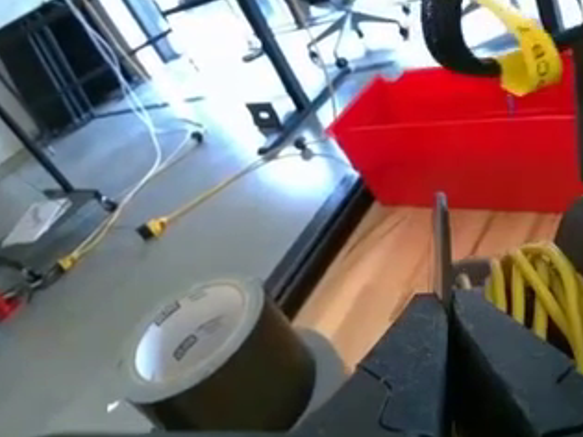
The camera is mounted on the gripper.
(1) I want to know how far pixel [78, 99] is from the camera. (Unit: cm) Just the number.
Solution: 480.3
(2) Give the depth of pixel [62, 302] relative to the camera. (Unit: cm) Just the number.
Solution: 283.7
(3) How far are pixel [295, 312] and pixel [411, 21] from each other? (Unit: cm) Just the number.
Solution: 306.8
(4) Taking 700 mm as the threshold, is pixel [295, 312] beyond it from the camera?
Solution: No
